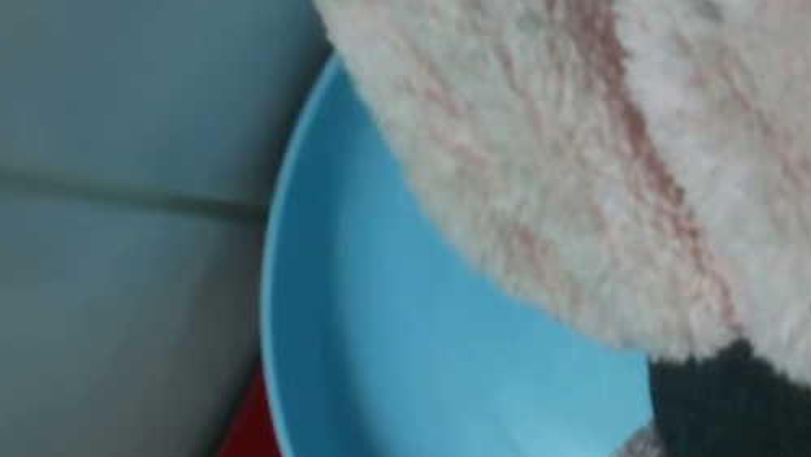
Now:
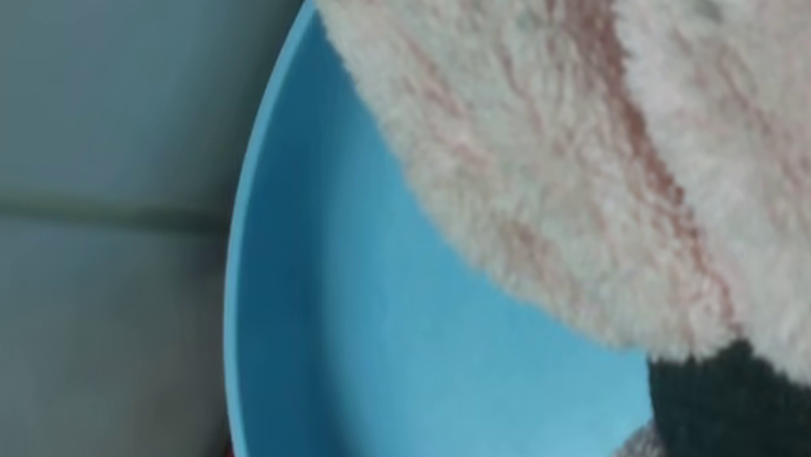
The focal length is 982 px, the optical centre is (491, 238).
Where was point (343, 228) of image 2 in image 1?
[354, 216]
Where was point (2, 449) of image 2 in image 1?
[83, 377]
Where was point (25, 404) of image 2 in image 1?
[103, 342]
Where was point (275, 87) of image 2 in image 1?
[311, 107]
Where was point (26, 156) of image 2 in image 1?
[127, 153]
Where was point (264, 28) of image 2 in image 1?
[298, 59]
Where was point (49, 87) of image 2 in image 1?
[148, 102]
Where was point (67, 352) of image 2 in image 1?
[137, 303]
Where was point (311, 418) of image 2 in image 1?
[325, 361]
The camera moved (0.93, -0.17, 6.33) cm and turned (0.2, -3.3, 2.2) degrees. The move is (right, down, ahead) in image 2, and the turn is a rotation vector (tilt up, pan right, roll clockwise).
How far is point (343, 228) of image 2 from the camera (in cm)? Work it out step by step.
In image 1: (354, 216)
Lens distortion: small
Without the rotation = (354, 216) rotated by (-0.2, 3.3, -2.2) degrees = (411, 224)
Disparity in x = 411 - 343 = 68 px
Pixels from centre = 411 - 491 = -80 px
Depth = (focal length * move right - pixels from centre * move ahead) / disparity = (982 * 0.93 - (-80) * 6.33) / 68 = (913.26 - (-506.4)) / 68 = 1419.66 / 68 = 20.9 cm
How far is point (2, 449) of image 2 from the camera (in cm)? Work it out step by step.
In image 1: (83, 377)
Lens distortion: small
Without the rotation = (83, 377) rotated by (-0.2, 3.3, -2.2) degrees = (153, 392)
Disparity in x = 153 - 2 = 151 px
Pixels from centre = 153 - 491 = -338 px
Depth = (focal length * move right - pixels from centre * move ahead) / disparity = (982 * 0.93 - (-338) * 6.33) / 151 = (913.26 - (-2139.54)) / 151 = 3052.8 / 151 = 20.2 cm
